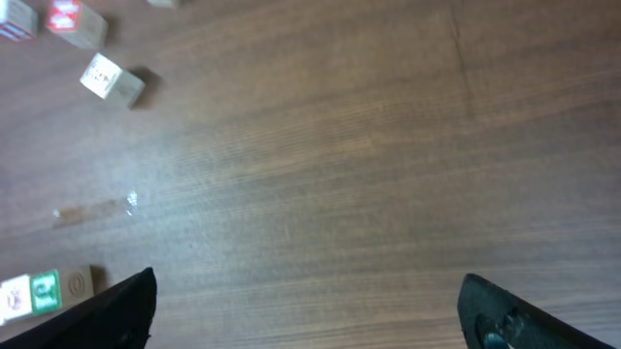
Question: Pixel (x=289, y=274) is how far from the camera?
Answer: Roughly 23.8 cm.

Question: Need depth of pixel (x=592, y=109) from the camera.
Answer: Roughly 21.0 cm.

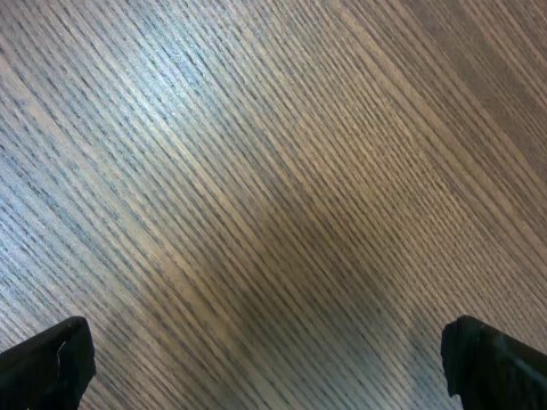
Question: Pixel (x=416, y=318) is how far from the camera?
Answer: Roughly 12.9 cm.

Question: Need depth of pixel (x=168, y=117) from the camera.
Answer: Roughly 11.6 cm.

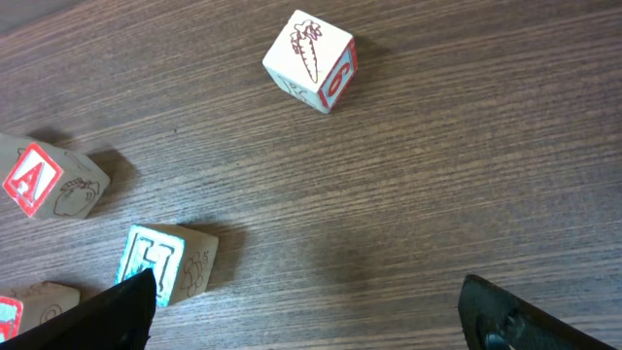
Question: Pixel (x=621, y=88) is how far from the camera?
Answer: Roughly 13.7 cm.

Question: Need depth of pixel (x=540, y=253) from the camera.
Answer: Roughly 13.3 cm.

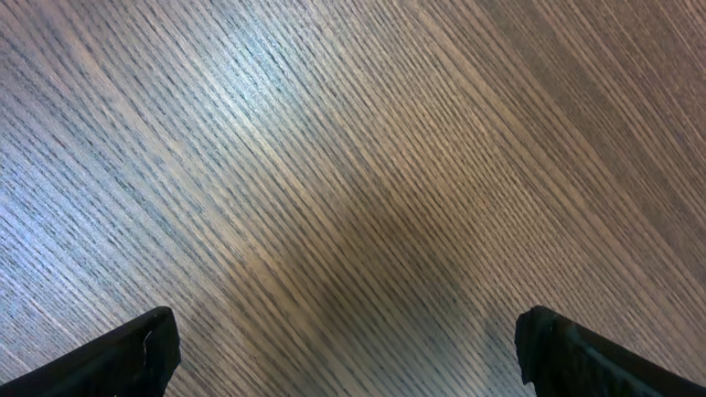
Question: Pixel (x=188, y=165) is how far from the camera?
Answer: Roughly 11.5 cm.

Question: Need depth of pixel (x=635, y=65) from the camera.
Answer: Roughly 13.0 cm.

